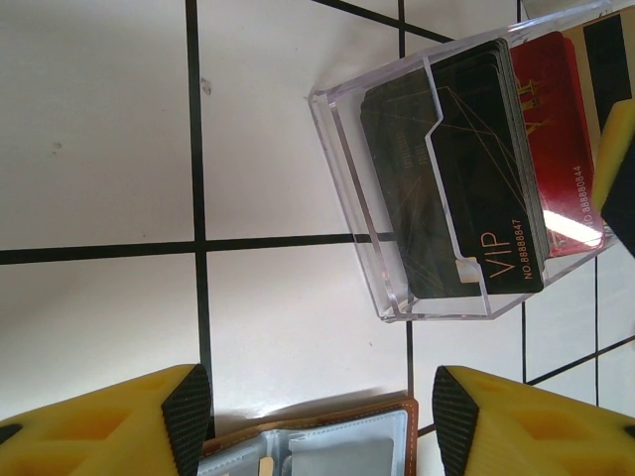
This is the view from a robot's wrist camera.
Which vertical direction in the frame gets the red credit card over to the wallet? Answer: Down.
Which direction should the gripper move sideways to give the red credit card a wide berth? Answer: Left.
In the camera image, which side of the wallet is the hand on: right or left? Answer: Left.
